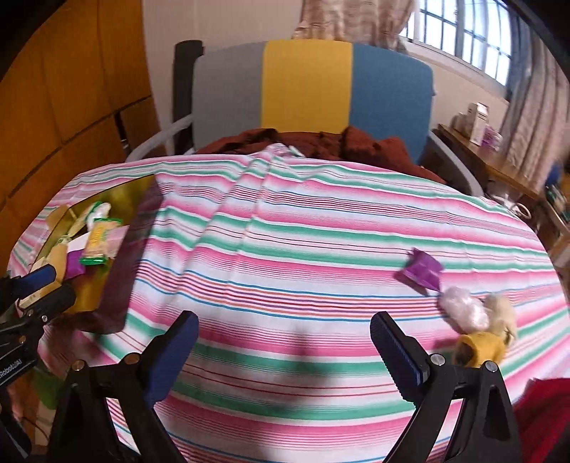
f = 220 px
How far from the camera would you say the spot at pixel (96, 244) is?
=> About 25 centimeters.
How far from the camera would you say the spot at pixel (300, 88) is?
=> About 72 centimeters.
How far from the camera would you say the spot at pixel (207, 415) is?
=> About 14 centimeters.
How far from the camera would you say the spot at pixel (180, 115) is?
=> About 94 centimeters.
How far from the camera would you say the spot at pixel (281, 201) is?
=> About 33 centimeters.
How far from the camera would you say the spot at pixel (173, 129) is?
=> About 79 centimeters.
Need depth of the spot at pixel (326, 64) from the camera.
=> About 64 centimeters.
